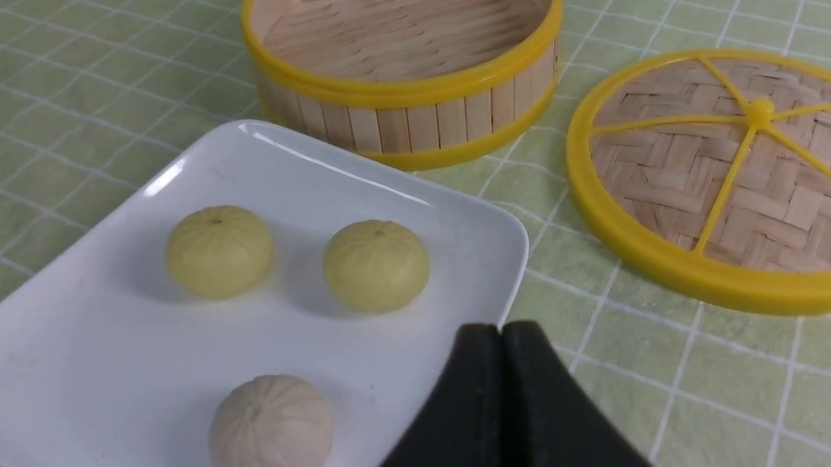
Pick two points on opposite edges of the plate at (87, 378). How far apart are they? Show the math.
Physical size ≈ 27.1 cm
Edges: (13, 293), (515, 293)
Size in the image = 515 - 13 = 502 px
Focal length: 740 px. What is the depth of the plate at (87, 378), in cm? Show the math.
Depth = focal length * physical size / size in the image = 740 * 27.1 / 502 = 39.9 cm
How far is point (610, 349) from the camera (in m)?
0.381
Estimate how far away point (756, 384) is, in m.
0.363
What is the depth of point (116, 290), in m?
0.416
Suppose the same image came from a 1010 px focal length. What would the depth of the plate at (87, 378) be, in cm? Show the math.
Depth = focal length * physical size / size in the image = 1010 * 27.1 / 502 = 54.5 cm
